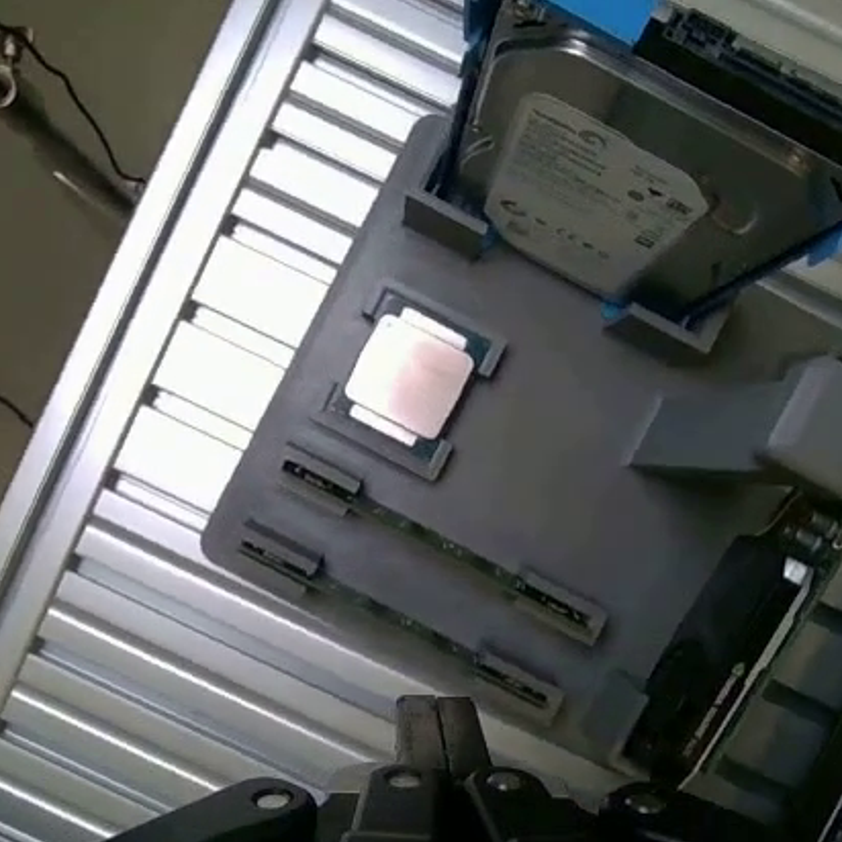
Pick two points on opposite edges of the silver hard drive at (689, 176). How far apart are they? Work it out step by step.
Actual size ≈ 9.8 cm
Endpoints: (483, 66), (811, 242)
Apparent size = √((811 − 483)² + (242 − 66)²) = 372 px
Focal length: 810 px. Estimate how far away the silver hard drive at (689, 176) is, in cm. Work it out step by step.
Depth = focal length × actual size ÷ apparent size = 810 × 9.8 ÷ 372 = 21.3 cm
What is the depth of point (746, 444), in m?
0.217
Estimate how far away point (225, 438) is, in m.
0.346
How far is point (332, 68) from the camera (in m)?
0.343
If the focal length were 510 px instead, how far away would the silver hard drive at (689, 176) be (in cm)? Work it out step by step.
Depth = focal length × actual size ÷ apparent size = 510 × 9.8 ÷ 372 = 13.4 cm
